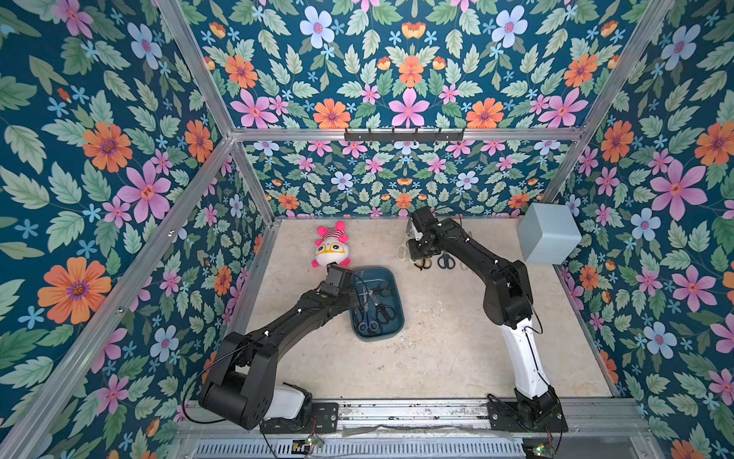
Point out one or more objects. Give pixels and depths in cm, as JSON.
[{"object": "grey cube box", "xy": [548, 233], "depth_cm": 96.7}]
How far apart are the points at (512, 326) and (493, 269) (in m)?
0.13
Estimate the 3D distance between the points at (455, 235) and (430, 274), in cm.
35.7
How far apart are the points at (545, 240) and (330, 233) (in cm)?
78.2
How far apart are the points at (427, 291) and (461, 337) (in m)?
0.19
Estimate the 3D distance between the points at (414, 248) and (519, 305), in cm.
38.5
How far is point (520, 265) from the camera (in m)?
0.61
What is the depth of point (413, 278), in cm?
103.2
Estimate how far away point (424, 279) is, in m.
1.04
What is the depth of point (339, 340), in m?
0.89
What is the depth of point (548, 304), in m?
0.97
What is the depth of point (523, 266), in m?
0.61
